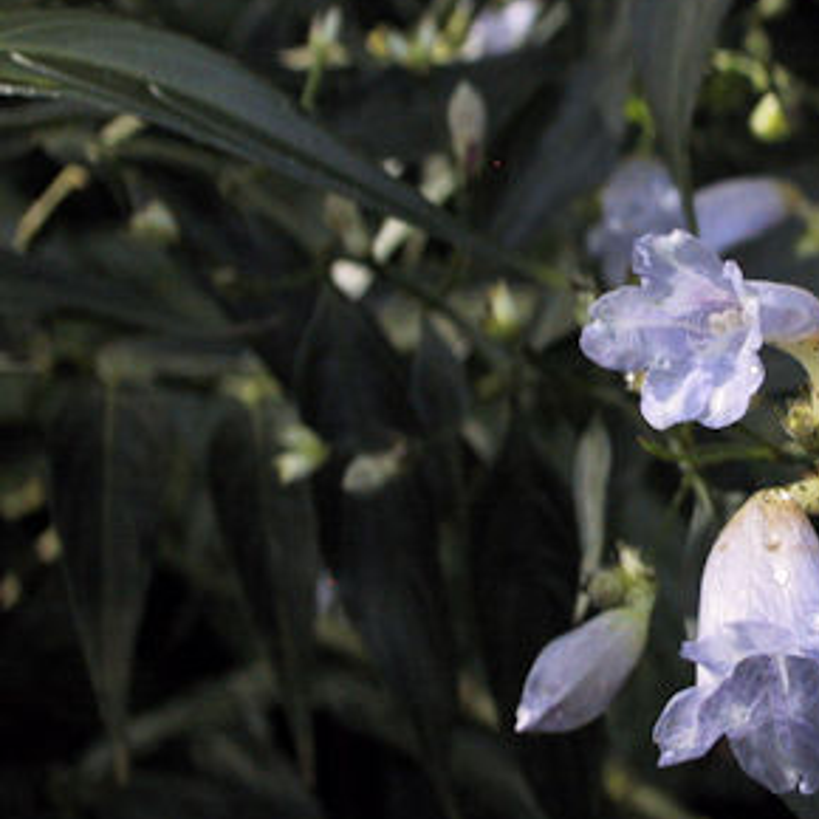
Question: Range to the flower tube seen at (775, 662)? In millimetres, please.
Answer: 247 millimetres

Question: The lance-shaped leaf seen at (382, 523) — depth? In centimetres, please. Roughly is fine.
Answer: 30 centimetres

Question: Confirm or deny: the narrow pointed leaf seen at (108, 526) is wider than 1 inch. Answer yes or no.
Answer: no

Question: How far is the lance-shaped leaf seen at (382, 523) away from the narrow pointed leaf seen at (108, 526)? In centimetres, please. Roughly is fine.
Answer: 4 centimetres

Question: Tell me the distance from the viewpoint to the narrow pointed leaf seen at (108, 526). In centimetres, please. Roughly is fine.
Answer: 31 centimetres

